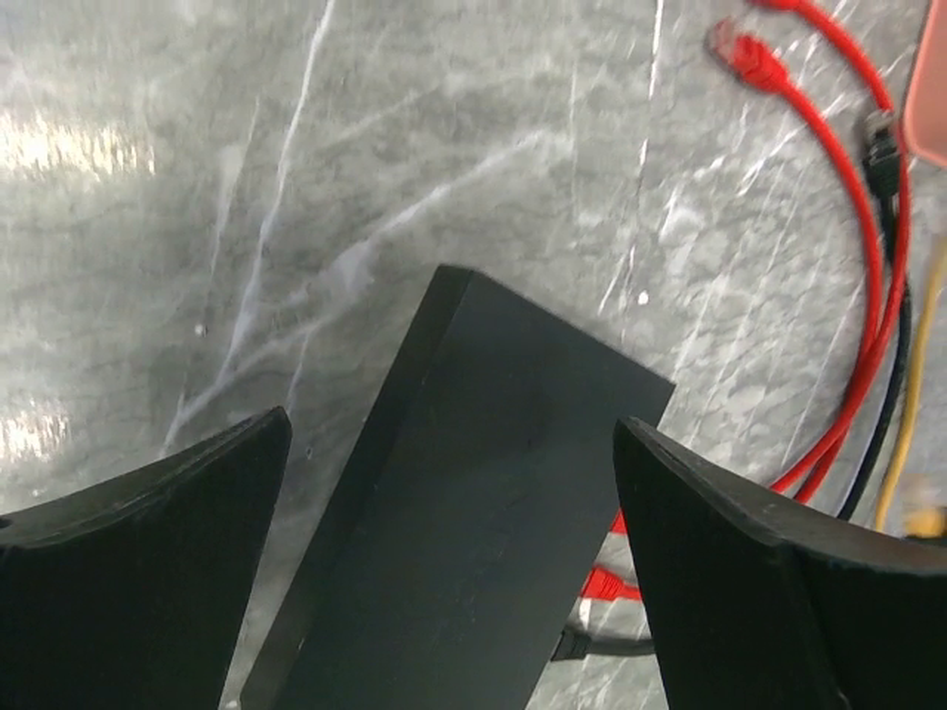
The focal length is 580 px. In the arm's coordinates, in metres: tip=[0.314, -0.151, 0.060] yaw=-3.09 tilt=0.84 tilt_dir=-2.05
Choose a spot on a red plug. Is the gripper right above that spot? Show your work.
Red plug: at (747, 55)
Going straight down, the gripper lands at: (412, 406)
Gap right in the image ≈ 0.144 m
Gap up in the image ≈ 0.121 m
Image right, in the arm's axes = (cos(yaw), sin(yaw)) = (cos(-3.09), sin(-3.09)) = (-0.999, -0.052)
Image up, in the arm's axes = (-sin(yaw), cos(yaw)) = (0.052, -0.999)
Move = gap right · image right + gap up · image up = 0.144 · (-0.999, -0.052) + 0.121 · (0.052, -0.999) = (-0.138, -0.128) m
Goal = tip + move = (0.314, -0.151) + (-0.138, -0.128) = (0.176, -0.279) m
Distance to move = √((-0.138)² + (-0.128)²) = 0.188 m
Lined up (within 0.02 m)? 0.188 ≥ 0.02, so no
